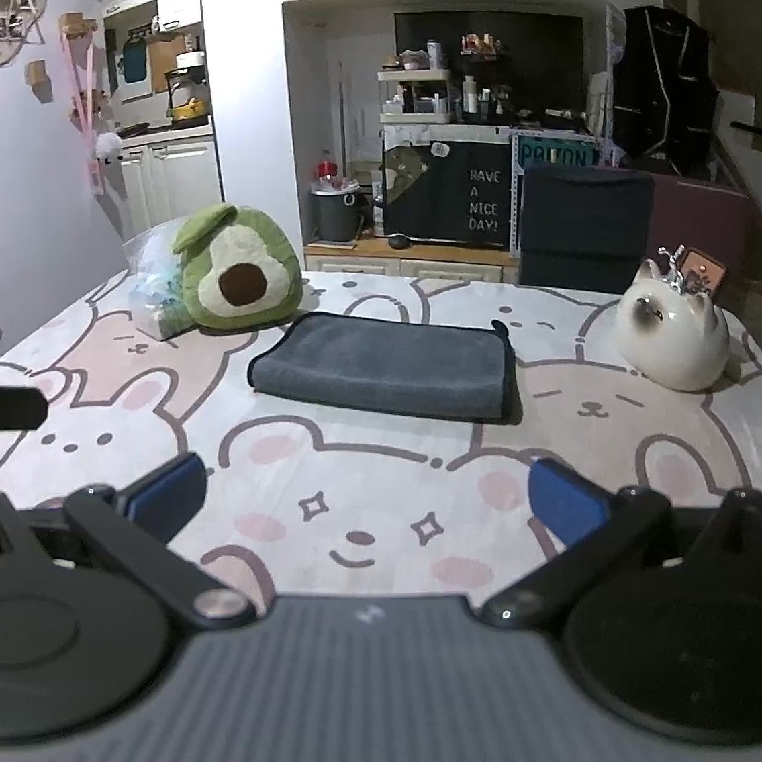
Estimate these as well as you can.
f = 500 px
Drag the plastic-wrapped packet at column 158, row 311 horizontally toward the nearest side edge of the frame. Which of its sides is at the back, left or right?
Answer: right
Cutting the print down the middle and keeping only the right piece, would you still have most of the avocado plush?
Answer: no
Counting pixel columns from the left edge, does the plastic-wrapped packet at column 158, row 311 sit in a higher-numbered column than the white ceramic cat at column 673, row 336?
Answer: no
